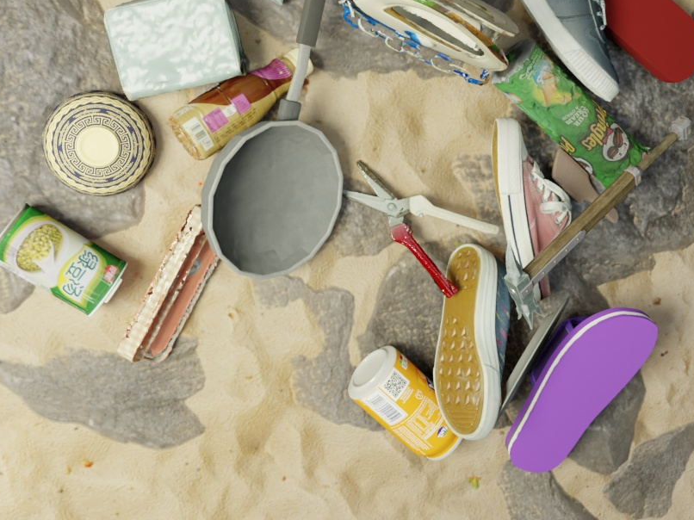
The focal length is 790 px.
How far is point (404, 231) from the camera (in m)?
0.93
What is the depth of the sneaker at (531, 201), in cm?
97.4
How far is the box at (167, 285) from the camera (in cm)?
86.7
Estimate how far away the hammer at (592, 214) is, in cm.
93.8
